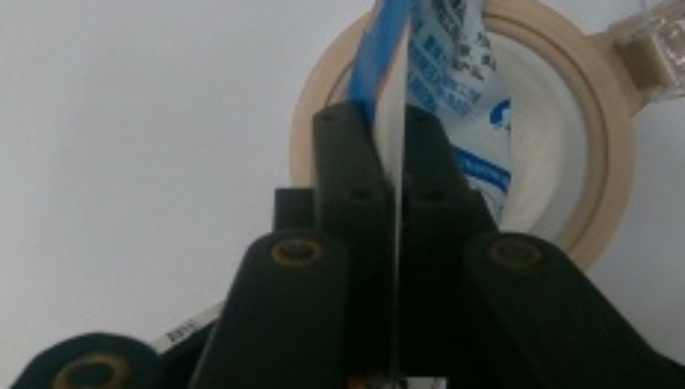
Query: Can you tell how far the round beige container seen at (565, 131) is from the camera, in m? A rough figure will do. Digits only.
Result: 0.15
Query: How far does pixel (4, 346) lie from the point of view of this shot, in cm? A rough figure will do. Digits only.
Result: 26
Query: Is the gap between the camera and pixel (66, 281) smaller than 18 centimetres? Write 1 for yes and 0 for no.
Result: 0
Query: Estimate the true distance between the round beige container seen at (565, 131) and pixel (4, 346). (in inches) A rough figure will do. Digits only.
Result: 9
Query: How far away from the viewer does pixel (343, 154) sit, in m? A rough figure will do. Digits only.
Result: 0.10
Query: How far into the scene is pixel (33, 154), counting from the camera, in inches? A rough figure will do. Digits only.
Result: 10
